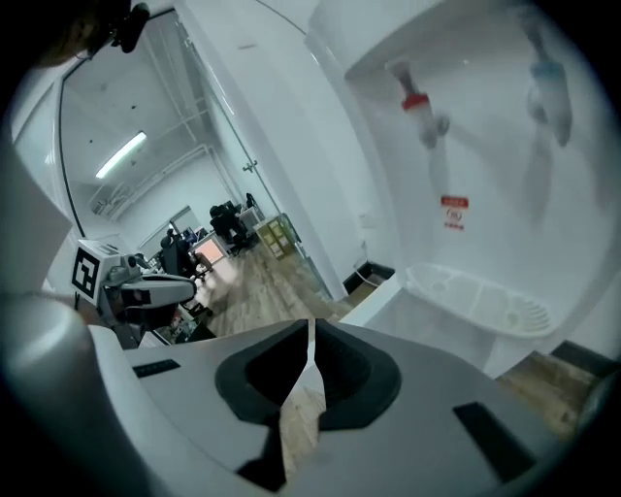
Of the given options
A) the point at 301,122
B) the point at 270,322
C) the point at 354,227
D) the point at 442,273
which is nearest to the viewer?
the point at 442,273

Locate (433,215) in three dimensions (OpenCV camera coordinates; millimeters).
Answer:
(167, -47, 165)

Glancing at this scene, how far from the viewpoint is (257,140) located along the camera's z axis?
47.9 centimetres

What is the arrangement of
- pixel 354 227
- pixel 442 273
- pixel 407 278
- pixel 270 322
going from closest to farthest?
pixel 442 273, pixel 407 278, pixel 354 227, pixel 270 322

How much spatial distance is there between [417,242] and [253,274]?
187.4 centimetres

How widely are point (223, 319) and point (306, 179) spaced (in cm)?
141.9

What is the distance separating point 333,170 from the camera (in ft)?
2.04

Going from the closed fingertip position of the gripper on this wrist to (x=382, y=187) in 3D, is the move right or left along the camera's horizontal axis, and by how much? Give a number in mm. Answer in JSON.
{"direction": "right", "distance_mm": 106}

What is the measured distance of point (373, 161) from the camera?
0.557 ft

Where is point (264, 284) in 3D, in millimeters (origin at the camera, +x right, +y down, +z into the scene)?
(-476, 351, 1436)

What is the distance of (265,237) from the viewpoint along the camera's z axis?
5.484ft

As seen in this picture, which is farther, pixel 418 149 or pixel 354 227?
pixel 354 227

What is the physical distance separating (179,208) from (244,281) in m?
3.34

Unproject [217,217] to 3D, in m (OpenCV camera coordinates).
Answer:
(-1.840, -0.640, 2.584)

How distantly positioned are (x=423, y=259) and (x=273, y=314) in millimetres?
1027

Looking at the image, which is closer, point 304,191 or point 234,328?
point 304,191

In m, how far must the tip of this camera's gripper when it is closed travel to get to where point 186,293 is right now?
0.18

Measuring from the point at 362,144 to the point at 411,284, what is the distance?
0.792 ft

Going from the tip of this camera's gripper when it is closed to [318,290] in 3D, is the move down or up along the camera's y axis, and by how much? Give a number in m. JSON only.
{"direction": "down", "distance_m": 0.228}

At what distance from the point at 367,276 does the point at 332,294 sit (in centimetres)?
24.6

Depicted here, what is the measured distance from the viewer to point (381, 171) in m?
0.17

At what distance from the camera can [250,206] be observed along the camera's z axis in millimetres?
3467

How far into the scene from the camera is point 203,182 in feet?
10.36

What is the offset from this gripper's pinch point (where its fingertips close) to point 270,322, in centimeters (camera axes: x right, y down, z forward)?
(-27.8, 45.1, 83.8)

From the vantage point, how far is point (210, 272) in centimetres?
303.0

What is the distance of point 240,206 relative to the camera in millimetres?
3614

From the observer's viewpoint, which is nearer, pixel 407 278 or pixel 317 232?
pixel 407 278
